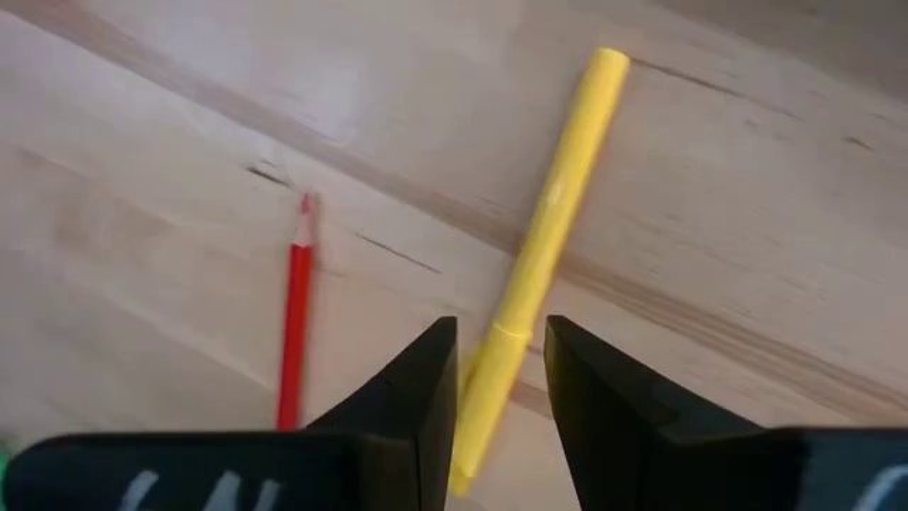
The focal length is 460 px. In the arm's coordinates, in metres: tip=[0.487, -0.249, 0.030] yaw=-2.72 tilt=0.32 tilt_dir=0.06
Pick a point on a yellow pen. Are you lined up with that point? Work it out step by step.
Yellow pen: at (497, 361)
Spot straight below the gripper: (523, 302)
Error right in the image ≈ -0.008 m
Error up in the image ≈ -0.020 m
Image right, in the arm's axes = (cos(yaw), sin(yaw)) = (cos(-2.72), sin(-2.72)) = (-0.912, -0.409)
Image up, in the arm's axes = (-sin(yaw), cos(yaw)) = (0.409, -0.912)
Move = error right × image right + error up × image up = -0.008 × (-0.912, -0.409) + (-0.020) × (0.409, -0.912) = (-0.001, 0.022) m
Target = tip + move = (0.487, -0.249) + (-0.001, 0.022) = (0.486, -0.227) m
Length of the move = √((-0.001)² + 0.022²) = 0.022 m
Lined up (within 0.02 m)? 0.022 ≥ 0.02, so no
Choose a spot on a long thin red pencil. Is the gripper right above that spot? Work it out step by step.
Long thin red pencil: at (301, 249)
Spot straight below the gripper: (523, 302)
Error right in the image ≈ -0.071 m
Error up in the image ≈ 0.011 m
Image right, in the arm's axes = (cos(yaw), sin(yaw)) = (cos(-2.72), sin(-2.72)) = (-0.912, -0.409)
Image up, in the arm's axes = (-sin(yaw), cos(yaw)) = (0.409, -0.912)
Move = error right × image right + error up × image up = -0.071 × (-0.912, -0.409) + 0.011 × (0.409, -0.912) = (0.069, 0.019) m
Target = tip + move = (0.487, -0.249) + (0.069, 0.019) = (0.556, -0.230) m
Length of the move = √(0.069² + 0.019²) = 0.072 m
Lined up (within 0.02 m)? 0.072 ≥ 0.02, so no
